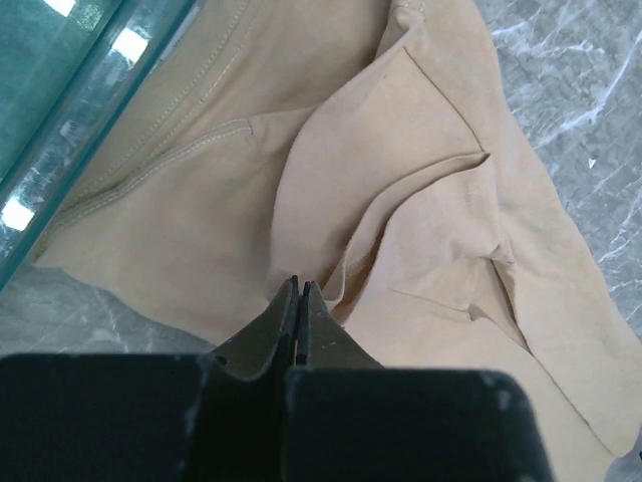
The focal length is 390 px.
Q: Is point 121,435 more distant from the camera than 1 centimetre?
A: yep
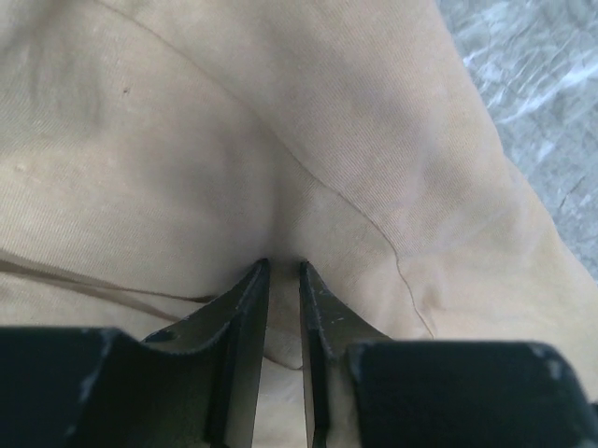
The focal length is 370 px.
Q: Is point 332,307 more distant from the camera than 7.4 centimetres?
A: yep
